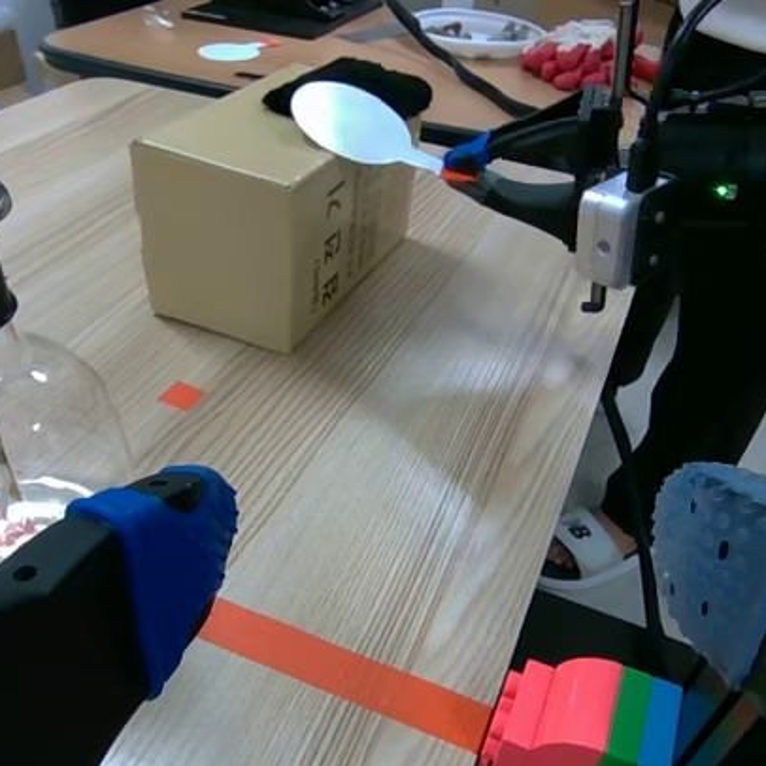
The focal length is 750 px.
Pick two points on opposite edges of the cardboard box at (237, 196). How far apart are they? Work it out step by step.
Actual span ≈ 13.7 cm
Endpoints: (167, 127), (342, 299)
Span in the image = sqrt((342 - 167)^2 + (299 - 127)^2) = 245 px
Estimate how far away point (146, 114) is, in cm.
69.4
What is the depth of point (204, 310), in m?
0.430
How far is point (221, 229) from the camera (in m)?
0.389
